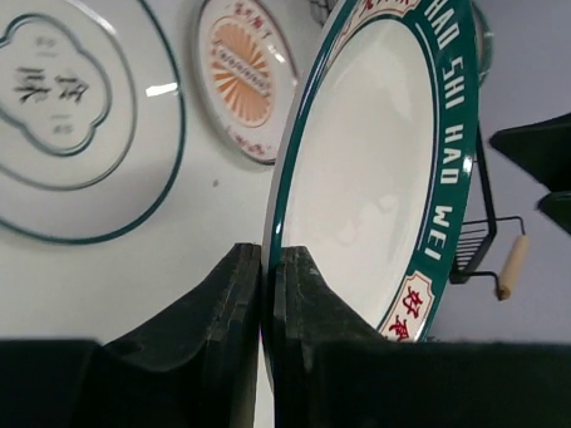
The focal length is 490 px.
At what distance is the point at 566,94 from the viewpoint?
77.0 centimetres

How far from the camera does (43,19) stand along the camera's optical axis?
30.4 cm

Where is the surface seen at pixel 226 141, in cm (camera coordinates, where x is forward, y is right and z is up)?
(44.6, -5.3, 6.6)

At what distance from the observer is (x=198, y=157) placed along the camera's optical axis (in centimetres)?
41.8

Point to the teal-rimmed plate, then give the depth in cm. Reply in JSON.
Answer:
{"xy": [379, 141], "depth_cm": 22.1}

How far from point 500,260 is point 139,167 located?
2.337ft

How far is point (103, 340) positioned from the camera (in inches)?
12.50

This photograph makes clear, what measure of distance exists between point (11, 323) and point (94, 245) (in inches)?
2.75

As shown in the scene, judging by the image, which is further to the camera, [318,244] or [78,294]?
[78,294]

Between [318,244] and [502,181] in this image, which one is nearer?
[318,244]

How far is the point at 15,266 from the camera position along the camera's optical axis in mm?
273

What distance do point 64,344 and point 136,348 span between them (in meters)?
0.039

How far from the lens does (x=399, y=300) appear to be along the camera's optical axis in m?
0.260

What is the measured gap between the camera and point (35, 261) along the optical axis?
28.4cm

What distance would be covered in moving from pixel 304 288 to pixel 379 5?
0.400 feet

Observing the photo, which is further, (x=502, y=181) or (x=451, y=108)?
(x=502, y=181)

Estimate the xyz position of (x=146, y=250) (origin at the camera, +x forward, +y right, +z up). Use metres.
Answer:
(0.356, -0.101, -0.026)

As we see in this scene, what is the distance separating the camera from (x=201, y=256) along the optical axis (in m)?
0.407
